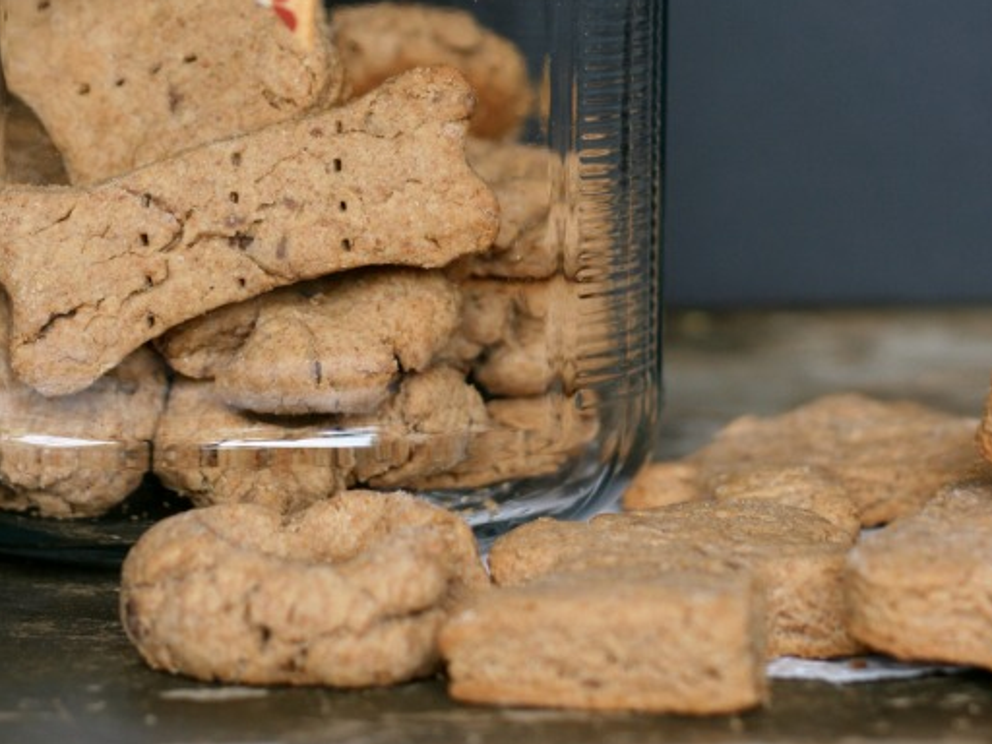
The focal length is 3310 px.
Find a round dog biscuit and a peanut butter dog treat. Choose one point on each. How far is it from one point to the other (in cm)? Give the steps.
Round dog biscuit: pixel (299, 589), depth ≈ 47.3 cm
Peanut butter dog treat: pixel (235, 225), depth ≈ 51.5 cm
Gap across the image ≈ 5.6 cm
Depth gap = 51.5 - 47.3 = 4.2 cm
Distance = √(gap across the image² + depth gap²) = √(5.6² + 4.2²) = 7.0 cm
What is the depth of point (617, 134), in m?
0.565
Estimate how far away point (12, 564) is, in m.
0.560
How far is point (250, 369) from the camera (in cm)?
52.0
